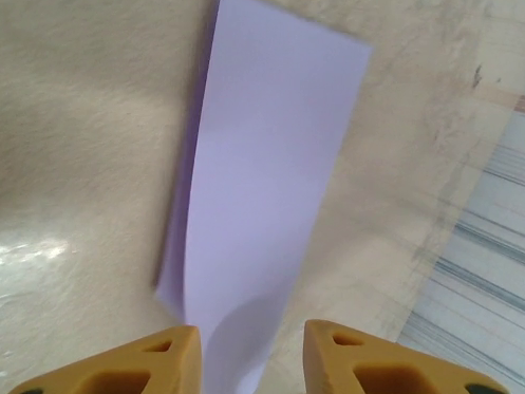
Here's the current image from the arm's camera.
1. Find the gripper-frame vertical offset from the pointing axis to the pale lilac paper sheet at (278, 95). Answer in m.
0.037 up
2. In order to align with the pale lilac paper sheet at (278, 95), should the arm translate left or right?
right
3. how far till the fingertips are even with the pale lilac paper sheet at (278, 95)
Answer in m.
0.077
